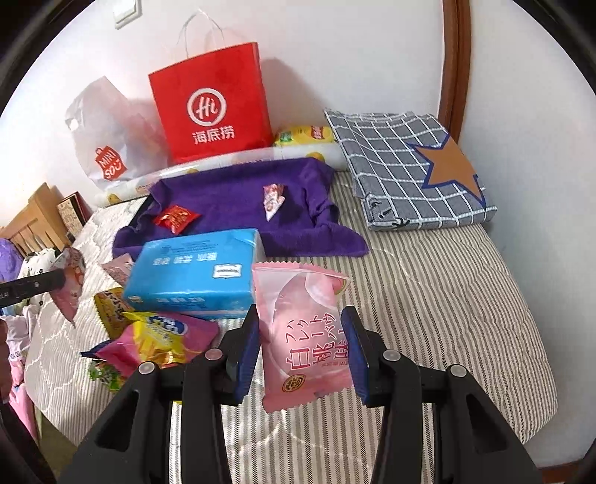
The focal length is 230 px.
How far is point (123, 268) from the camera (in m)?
0.231
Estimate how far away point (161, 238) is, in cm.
32.7
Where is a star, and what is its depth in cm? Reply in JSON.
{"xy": [448, 165], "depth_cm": 34.7}
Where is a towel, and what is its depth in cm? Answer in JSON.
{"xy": [231, 201], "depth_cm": 37.6}
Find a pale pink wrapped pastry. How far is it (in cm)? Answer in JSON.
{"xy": [304, 335], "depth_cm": 9.2}
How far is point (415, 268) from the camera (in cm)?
26.6
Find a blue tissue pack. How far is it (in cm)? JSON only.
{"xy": [197, 271], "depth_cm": 20.5}
